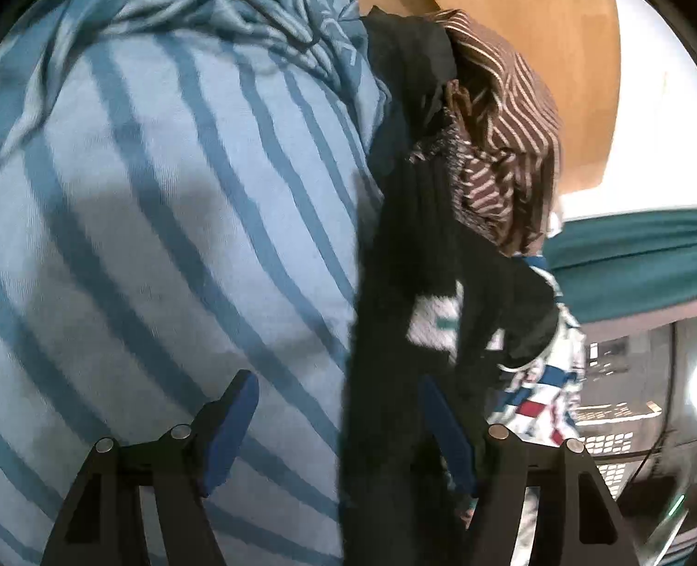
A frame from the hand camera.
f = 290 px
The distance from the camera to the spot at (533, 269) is 50.1 centimeters.
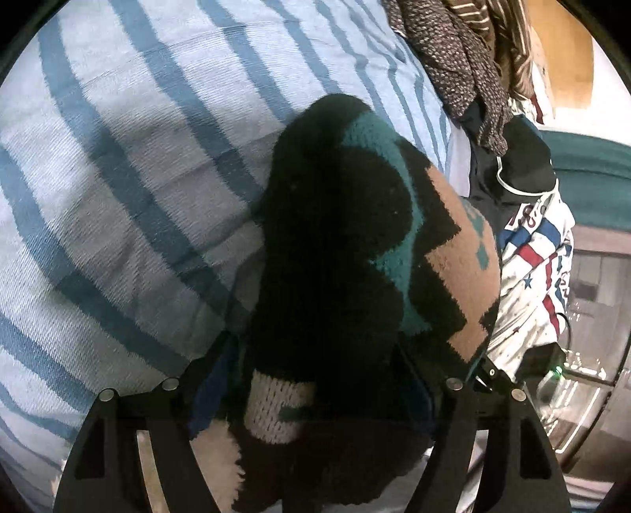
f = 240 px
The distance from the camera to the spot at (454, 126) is 26.0 centimeters.
